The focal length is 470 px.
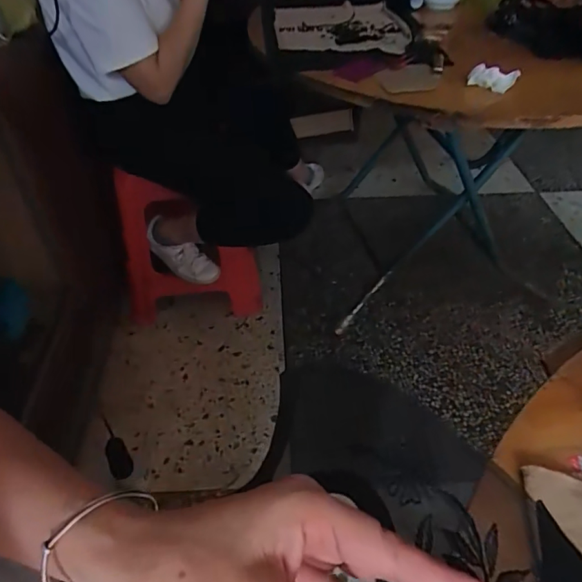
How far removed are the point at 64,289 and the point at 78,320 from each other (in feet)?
0.290

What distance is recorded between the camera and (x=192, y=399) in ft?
4.110

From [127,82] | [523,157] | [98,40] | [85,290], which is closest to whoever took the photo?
[98,40]

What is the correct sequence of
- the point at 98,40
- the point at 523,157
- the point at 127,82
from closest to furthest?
the point at 98,40, the point at 127,82, the point at 523,157

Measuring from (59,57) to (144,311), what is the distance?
2.238 feet

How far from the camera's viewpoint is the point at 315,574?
0.715 feet

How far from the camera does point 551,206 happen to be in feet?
5.906

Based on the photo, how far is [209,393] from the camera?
125.0 cm

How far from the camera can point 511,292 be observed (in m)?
1.412

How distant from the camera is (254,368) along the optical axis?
1.292m

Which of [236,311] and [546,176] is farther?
[546,176]

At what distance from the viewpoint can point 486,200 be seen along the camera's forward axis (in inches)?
72.48

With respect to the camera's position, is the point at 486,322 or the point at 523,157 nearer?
the point at 486,322

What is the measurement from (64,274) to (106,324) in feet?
0.611

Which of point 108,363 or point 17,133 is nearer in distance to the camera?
point 17,133

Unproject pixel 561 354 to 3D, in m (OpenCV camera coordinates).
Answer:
(0.236, 0.055, 0.425)

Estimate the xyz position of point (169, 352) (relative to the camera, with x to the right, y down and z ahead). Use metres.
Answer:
(-0.346, 0.173, 1.331)

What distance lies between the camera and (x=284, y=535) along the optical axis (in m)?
0.189

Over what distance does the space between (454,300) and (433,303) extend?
6.0cm

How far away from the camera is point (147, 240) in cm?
124.3

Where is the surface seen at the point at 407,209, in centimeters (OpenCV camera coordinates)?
(44.8, -31.6, 183.9)

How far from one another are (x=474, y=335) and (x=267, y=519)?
130.8 centimetres

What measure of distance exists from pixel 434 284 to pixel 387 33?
28.24 inches
